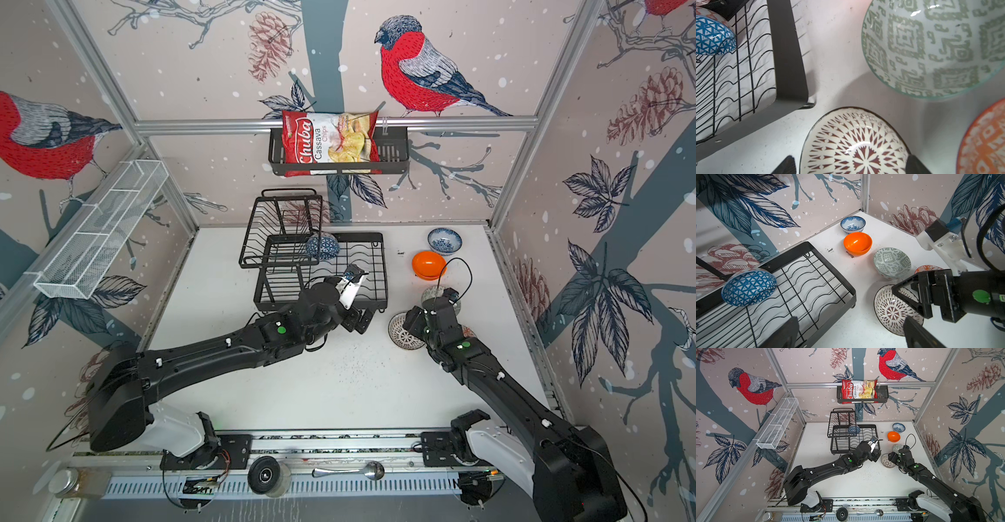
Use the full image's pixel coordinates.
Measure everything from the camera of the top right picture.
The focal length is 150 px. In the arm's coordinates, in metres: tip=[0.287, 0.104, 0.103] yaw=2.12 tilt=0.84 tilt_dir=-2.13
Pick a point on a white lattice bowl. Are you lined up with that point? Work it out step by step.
White lattice bowl: at (846, 142)
Spot straight below the gripper: (884, 145)
Gap right in the picture ≈ -0.045 m
Gap up in the picture ≈ 0.002 m
Picture right, in the arm's axes = (cos(yaw), sin(yaw)) = (cos(2.12), sin(2.12)) = (-0.522, 0.853)
Picture up, in the arm's axes = (-sin(yaw), cos(yaw)) = (-0.853, -0.522)
Move = gap right × picture right + gap up × picture up = -0.045 × (-0.522, 0.853) + 0.002 × (-0.853, -0.522) = (0.022, -0.039) m
Goal = tip + move = (0.287, 0.104) + (0.022, -0.039) = (0.309, 0.065) m
Distance to move = √(0.022² + (-0.039)²) = 0.045 m
Lined up (within 0.02 m)? 0.045 ≥ 0.02, so no
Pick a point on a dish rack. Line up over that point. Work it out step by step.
Dish rack: at (786, 37)
Spot straight below the gripper: (884, 145)
Gap right in the picture ≈ -0.125 m
Gap up in the picture ≈ 0.131 m
Picture right, in the arm's axes = (cos(yaw), sin(yaw)) = (cos(2.12), sin(2.12)) = (-0.522, 0.853)
Picture up, in the arm's axes = (-sin(yaw), cos(yaw)) = (-0.853, -0.522)
Move = gap right × picture right + gap up × picture up = -0.125 × (-0.522, 0.853) + 0.131 × (-0.853, -0.522) = (-0.046, -0.175) m
Goal = tip + move = (0.287, 0.104) + (-0.046, -0.175) = (0.241, -0.071) m
Distance to move = √((-0.046)² + (-0.175)²) = 0.181 m
Lined up already (within 0.02 m)? 0.181 ≥ 0.02, so no
